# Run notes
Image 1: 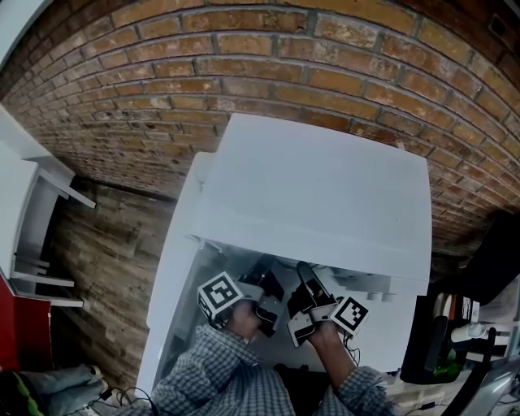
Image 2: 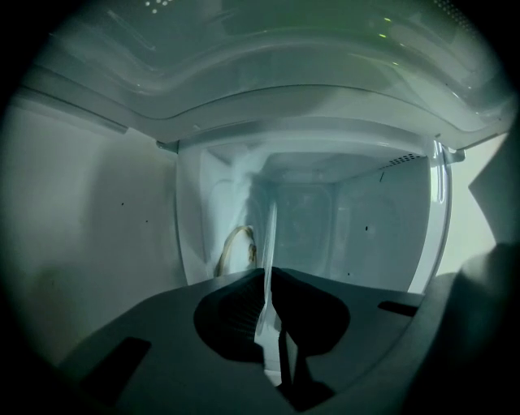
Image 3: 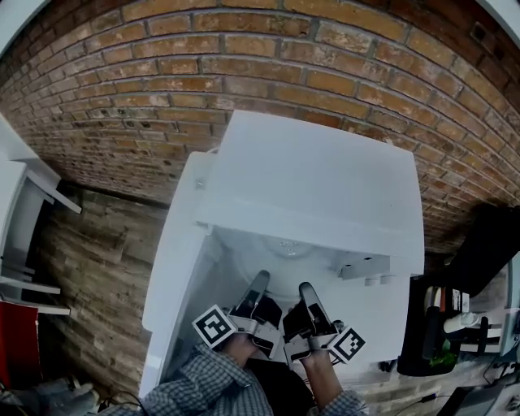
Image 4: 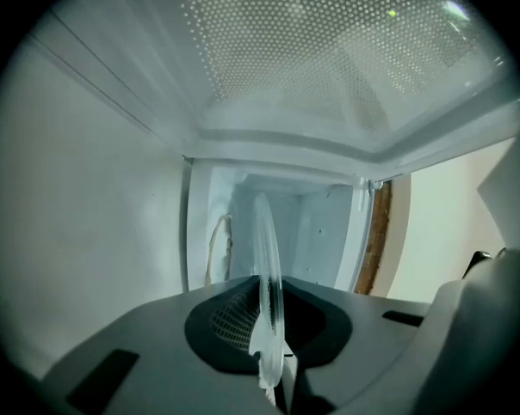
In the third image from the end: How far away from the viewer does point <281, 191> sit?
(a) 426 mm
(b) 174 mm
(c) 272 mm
c
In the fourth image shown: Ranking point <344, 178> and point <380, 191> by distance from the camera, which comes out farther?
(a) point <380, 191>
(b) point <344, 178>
a
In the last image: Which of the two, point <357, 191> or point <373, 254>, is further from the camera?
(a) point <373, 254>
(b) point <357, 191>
a
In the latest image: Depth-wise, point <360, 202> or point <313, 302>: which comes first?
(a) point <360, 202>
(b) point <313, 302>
b
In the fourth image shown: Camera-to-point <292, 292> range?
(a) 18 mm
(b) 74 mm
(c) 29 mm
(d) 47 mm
b
